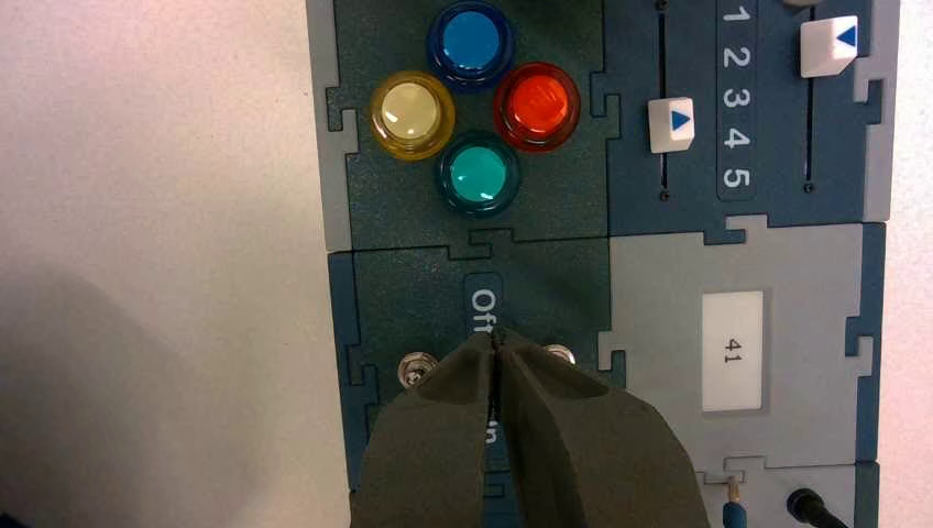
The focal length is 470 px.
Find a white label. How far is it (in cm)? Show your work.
Pixel: (733, 310)
Endpoints: (732, 293), (732, 409)
Apparent span = 409 - 293 = 116 px
Actual span ~ 4.8 cm
Distance from the camera = focal length * actual span / apparent span = 470 * 4.8 / 116 = 19.4 cm
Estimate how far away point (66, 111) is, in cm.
26.1
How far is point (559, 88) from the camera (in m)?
0.169
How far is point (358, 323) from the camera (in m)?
0.186
